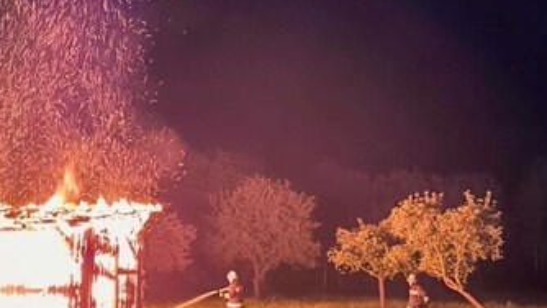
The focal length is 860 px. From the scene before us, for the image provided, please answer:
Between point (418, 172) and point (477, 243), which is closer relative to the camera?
point (477, 243)

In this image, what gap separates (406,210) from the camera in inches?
1170

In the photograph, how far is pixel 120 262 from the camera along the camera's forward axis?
2113 cm

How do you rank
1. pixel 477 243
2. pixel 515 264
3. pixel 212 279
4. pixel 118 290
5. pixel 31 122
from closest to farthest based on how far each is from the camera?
1. pixel 118 290
2. pixel 477 243
3. pixel 31 122
4. pixel 212 279
5. pixel 515 264

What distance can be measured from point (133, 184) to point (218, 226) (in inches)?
521

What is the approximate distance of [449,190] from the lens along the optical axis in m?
73.8

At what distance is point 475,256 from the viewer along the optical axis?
28.7 meters

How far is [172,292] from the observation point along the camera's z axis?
55815 mm

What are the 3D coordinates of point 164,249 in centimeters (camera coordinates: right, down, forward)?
(-574, 509, 4589)

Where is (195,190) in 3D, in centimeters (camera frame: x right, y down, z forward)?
(-559, 269, 6279)

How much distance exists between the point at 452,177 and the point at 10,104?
5302 cm

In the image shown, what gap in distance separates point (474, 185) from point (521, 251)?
7353mm

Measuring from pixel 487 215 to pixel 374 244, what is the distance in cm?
483

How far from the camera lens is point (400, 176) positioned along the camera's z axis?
74.0 metres

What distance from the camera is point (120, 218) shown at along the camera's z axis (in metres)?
19.2

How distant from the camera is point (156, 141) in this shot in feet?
183

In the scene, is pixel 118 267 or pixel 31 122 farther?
pixel 31 122

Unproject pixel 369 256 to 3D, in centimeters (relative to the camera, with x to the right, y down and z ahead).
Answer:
(364, 390, 3238)

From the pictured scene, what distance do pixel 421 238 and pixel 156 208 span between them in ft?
40.2

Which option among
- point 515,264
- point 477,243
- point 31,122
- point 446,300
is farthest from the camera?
point 515,264

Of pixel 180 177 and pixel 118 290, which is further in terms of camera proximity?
pixel 180 177

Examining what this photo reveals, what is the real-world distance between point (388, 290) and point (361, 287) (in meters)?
2.28

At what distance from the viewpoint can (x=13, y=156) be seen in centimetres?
3582
